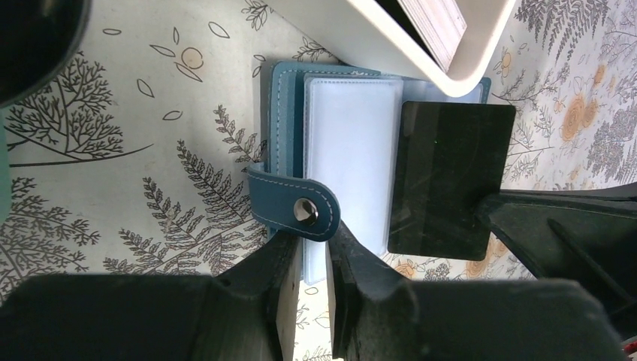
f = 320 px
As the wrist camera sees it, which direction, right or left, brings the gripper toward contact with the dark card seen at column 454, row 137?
right
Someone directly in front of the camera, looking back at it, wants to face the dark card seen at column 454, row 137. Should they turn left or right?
left
